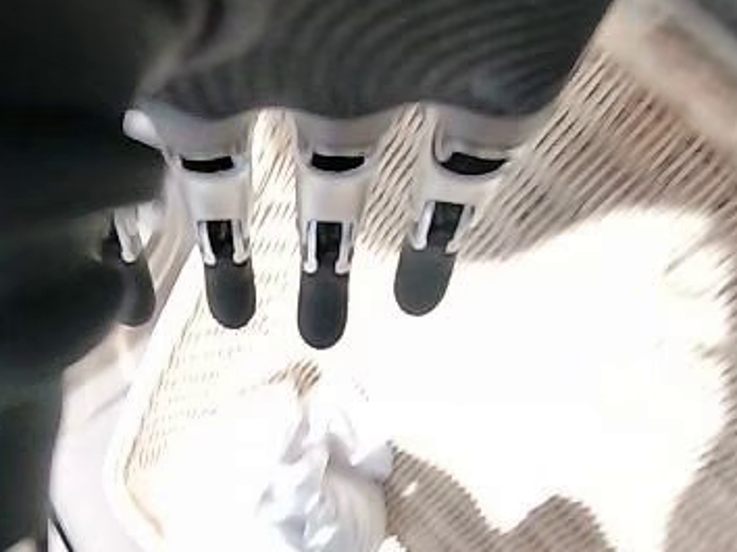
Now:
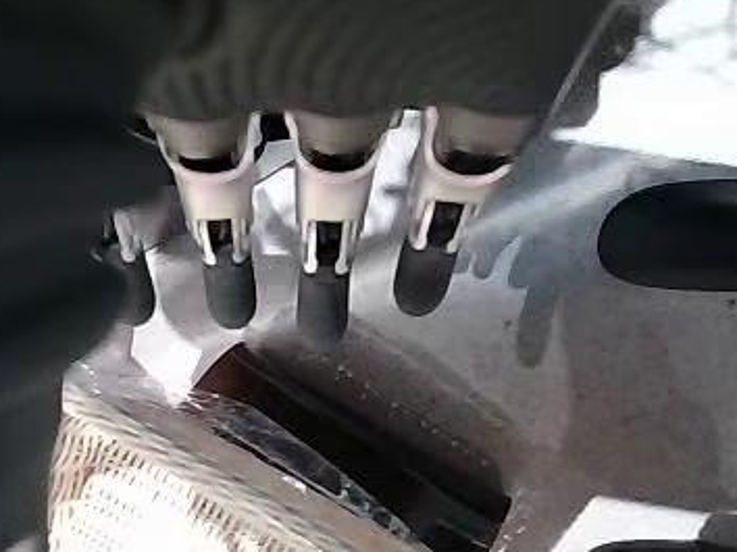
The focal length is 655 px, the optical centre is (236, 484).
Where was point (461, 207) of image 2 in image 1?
on the gripper
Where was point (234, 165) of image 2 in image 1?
on the gripper
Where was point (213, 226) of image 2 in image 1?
on the gripper
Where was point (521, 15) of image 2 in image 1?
on the gripper
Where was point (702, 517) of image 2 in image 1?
out of view
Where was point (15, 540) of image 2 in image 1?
on the gripper
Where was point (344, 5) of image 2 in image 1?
on the gripper
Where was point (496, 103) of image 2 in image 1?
on the gripper
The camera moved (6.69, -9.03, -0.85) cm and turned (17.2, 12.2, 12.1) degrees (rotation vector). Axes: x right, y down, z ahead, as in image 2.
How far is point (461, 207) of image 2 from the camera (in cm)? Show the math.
Same point in image 1: it moves with the camera, so can't triangulate
Depth by eye ≈ 13.8 cm
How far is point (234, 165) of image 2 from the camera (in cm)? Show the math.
Same point in image 1: it moves with the camera, so can't triangulate
Depth by eye ≈ 13.8 cm
